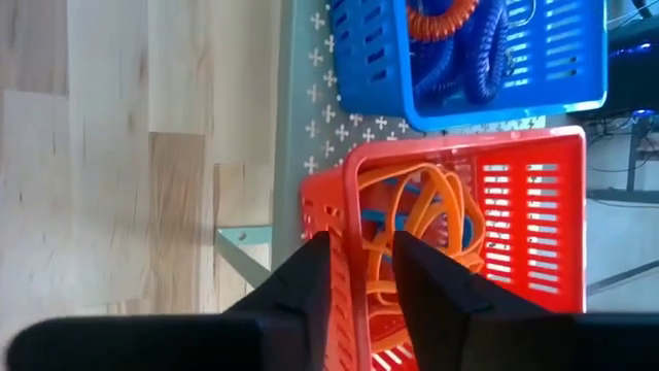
Seen through the back of a slide of this image, which side holds the blue basket near (554,83), right or left? -> left
If the robot turns its camera a little to the left, does the blue basket near (554,83) move toward the middle of the view? -> no
If the red slotted plastic basket near (520,169) gets towed away from the middle of the image, which side goes first, right or left? -> right
